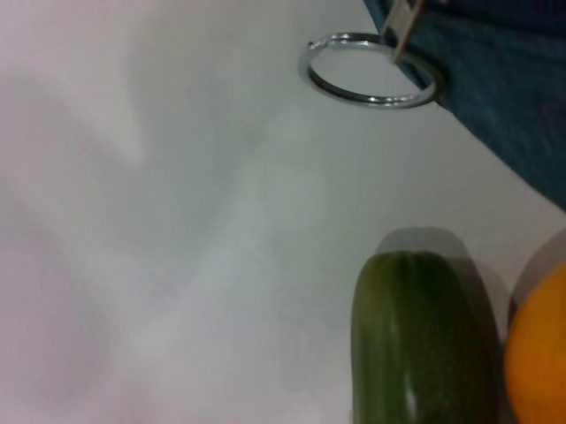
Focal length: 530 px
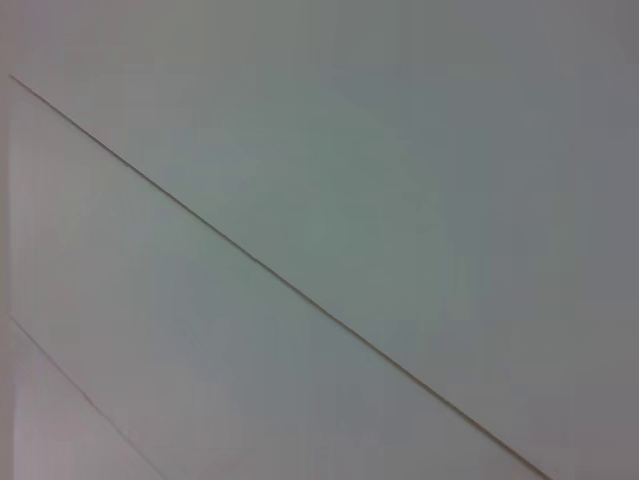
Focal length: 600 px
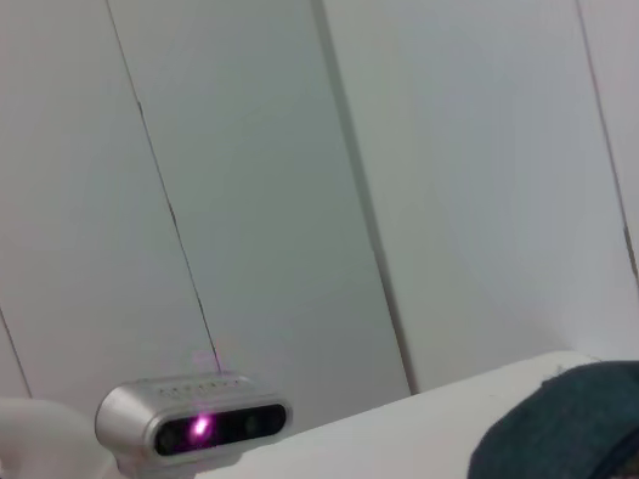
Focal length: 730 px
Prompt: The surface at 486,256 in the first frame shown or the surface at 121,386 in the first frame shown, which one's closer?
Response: the surface at 486,256 in the first frame shown

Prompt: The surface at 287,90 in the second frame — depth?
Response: 413 mm

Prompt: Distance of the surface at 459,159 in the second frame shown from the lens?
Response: 357 mm

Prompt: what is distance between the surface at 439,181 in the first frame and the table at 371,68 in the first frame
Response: 53 mm

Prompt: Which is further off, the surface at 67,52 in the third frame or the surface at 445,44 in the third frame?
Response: the surface at 67,52 in the third frame

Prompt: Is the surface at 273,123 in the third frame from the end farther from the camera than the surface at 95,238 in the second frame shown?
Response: no

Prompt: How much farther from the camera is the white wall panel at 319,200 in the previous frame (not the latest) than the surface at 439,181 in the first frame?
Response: 215 mm

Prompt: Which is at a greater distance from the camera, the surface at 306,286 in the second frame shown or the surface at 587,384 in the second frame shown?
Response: the surface at 306,286 in the second frame shown

